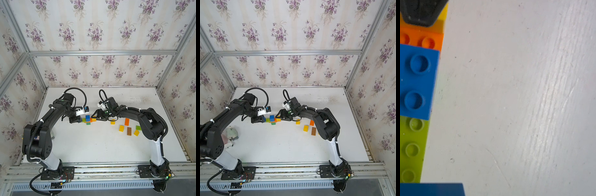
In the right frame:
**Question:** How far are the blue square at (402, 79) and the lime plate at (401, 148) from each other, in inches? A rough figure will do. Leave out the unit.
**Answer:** 2

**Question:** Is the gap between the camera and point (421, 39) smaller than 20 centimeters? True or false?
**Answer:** True

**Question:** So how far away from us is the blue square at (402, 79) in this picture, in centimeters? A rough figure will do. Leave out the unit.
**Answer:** 11

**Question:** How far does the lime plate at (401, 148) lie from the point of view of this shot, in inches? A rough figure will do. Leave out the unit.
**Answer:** 5

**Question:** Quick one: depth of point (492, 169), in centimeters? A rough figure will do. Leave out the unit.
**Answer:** 20

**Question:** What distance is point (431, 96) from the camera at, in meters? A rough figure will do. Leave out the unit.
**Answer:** 0.11

